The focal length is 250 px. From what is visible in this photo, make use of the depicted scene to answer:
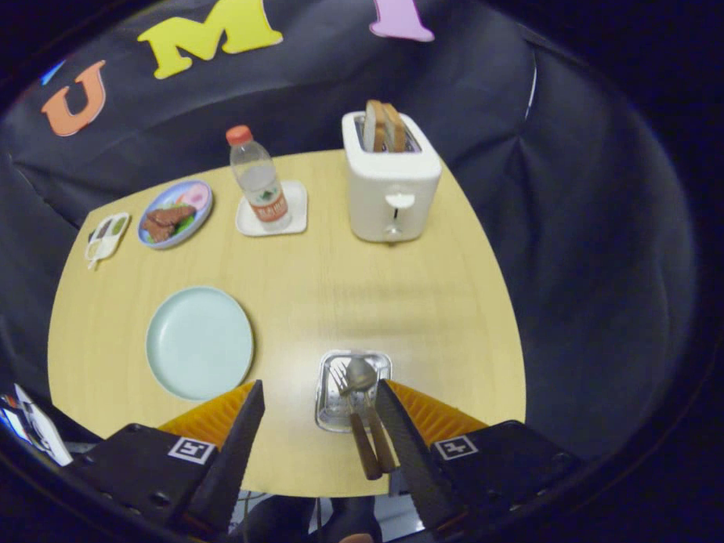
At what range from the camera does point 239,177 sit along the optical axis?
299 mm

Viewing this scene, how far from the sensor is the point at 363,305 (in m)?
0.367

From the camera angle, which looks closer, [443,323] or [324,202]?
[443,323]

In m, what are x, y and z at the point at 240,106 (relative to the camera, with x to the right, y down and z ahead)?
(-0.287, -0.497, 0.456)

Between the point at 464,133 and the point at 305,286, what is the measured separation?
0.708m

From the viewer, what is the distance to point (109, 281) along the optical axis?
0.359m

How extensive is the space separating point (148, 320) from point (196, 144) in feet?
1.867

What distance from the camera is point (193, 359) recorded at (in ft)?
0.991

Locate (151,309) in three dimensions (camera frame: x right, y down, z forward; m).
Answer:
(-0.384, 0.080, 0.341)

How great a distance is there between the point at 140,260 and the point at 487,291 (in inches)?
27.19

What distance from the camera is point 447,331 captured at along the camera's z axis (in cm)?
34.7

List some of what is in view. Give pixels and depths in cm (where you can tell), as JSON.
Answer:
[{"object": "shiny metal cutlery holder", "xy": [331, 406]}, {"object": "water bottle", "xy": [260, 179]}, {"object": "pale green plate", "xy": [200, 343], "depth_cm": 31.6}, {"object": "spoon", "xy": [360, 374]}, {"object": "white toaster", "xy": [390, 182], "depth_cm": 28.8}, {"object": "small white tray", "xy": [106, 235], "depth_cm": 39.9}]

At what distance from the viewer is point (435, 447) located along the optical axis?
0.212 feet

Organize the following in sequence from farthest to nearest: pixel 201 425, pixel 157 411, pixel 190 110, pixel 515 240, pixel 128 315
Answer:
1. pixel 515 240
2. pixel 190 110
3. pixel 128 315
4. pixel 157 411
5. pixel 201 425

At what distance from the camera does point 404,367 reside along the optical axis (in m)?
0.319

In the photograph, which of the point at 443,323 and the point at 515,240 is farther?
the point at 515,240

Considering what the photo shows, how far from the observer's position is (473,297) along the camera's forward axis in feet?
1.231

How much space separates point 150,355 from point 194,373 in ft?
0.308
